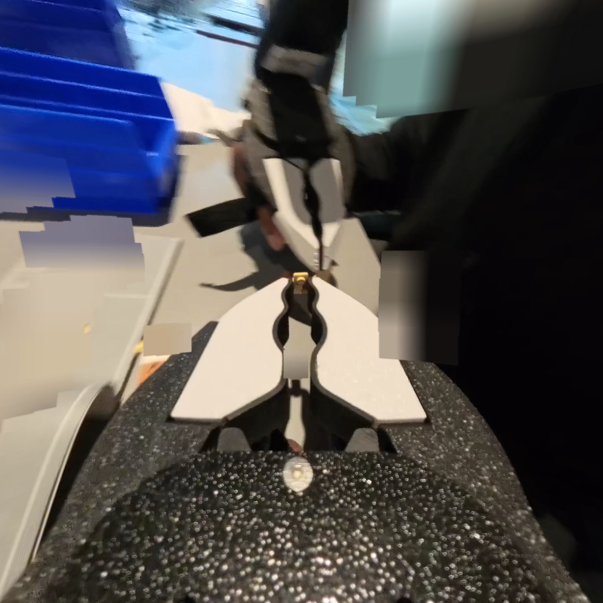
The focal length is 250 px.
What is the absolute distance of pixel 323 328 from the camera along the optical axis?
0.302 feet

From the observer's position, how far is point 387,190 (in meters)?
0.411

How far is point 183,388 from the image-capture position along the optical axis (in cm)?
7.0

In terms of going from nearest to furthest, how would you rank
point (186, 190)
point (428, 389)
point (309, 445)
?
point (428, 389) < point (309, 445) < point (186, 190)

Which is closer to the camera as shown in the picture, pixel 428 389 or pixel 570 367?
pixel 428 389

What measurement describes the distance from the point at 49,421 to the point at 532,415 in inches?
13.55

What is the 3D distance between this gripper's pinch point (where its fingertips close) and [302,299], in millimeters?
121

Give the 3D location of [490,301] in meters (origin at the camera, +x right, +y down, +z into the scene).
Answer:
(0.188, 0.000, 0.251)

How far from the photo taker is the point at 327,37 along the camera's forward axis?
0.153 m

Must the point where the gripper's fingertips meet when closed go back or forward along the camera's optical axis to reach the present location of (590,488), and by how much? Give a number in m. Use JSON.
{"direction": "forward", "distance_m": 0.065}

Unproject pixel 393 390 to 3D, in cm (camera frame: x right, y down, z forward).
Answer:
(2.5, 2.5, 7.0)

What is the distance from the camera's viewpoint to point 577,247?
0.622 feet

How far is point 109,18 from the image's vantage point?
439 millimetres

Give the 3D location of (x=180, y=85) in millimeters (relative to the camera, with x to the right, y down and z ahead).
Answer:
(-386, -687, 807)

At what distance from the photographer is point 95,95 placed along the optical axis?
364mm

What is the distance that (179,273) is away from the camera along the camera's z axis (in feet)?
0.861

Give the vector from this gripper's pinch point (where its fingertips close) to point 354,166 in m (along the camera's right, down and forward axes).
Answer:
(0.081, -0.193, 0.239)

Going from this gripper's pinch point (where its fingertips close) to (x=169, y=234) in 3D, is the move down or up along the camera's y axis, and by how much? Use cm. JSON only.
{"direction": "up", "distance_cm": 6.9}

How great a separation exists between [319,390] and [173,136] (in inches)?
17.00

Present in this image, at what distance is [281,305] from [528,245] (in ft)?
0.790

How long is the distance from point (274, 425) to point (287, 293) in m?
0.056

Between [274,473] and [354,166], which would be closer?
[274,473]

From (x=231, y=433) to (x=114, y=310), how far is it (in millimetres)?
215

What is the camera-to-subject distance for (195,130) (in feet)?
1.526

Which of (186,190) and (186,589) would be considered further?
(186,190)

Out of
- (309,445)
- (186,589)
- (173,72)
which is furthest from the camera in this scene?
(173,72)

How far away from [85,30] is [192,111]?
21.1 centimetres
